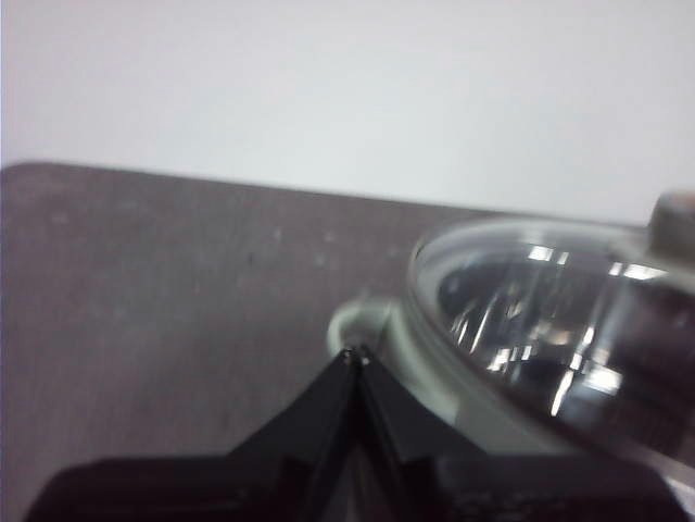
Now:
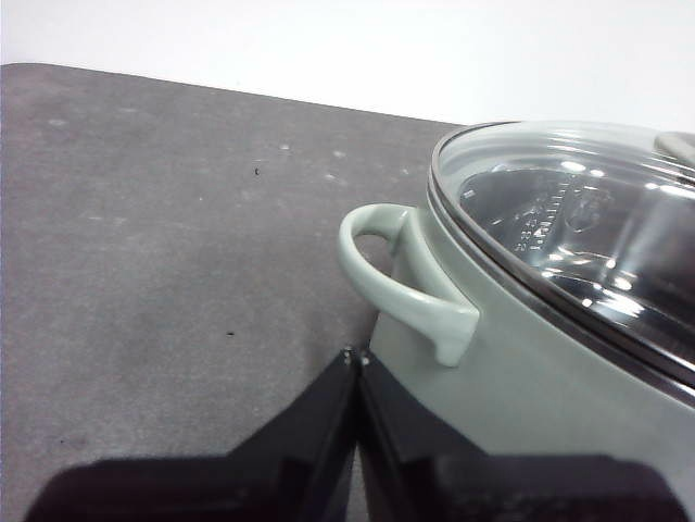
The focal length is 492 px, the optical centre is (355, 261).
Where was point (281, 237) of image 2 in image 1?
[274, 323]
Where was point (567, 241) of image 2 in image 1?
[542, 322]
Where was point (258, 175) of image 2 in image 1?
[252, 262]
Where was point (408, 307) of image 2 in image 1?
hidden
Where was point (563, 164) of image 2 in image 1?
[529, 258]
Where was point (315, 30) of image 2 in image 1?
[305, 127]
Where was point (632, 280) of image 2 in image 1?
[607, 357]
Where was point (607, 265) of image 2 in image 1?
[583, 342]
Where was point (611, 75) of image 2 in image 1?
[580, 159]
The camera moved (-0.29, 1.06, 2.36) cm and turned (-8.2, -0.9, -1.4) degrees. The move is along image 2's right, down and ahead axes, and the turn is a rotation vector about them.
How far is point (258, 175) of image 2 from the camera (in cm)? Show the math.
Same point in image 1: (252, 262)
Lens distortion: small
With the camera's turn undone = (252, 262) rotated by (8.2, 0.9, 1.4) degrees = (260, 189)
Disparity in y = 189 - 175 = 14 px
Pixels from centre = 189 - 261 = -72 px
Depth = (focal length * move down - pixels from centre * move ahead) / disparity = (492 * 1.06 - (-72) * 2.36) / 14 = (521.52 - (-169.92)) / 14 = 691.44 / 14 = 49.4 cm
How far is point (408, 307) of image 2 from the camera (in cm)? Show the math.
Same point in image 1: hidden, so can't triangulate
Depth: about 17.4 cm
